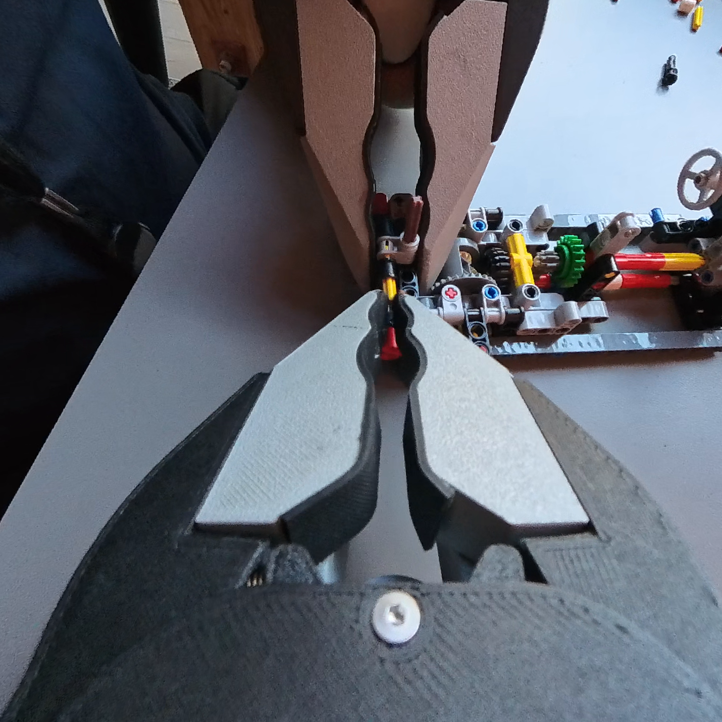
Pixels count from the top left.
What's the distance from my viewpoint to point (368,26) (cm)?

Looks like 12.3 centimetres.

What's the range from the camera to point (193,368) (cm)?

Looks like 17.4 centimetres.

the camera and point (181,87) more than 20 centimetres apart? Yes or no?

Yes.

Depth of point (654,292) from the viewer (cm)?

I'd say 18.4 centimetres.

